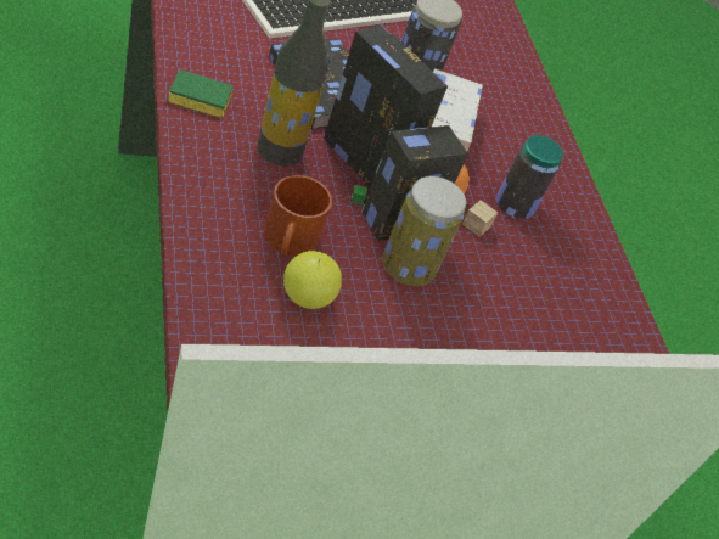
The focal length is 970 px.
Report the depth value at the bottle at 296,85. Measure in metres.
1.42 m
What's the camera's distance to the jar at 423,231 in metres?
1.35 m
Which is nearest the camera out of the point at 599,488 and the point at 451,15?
the point at 599,488
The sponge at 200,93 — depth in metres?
1.56 m
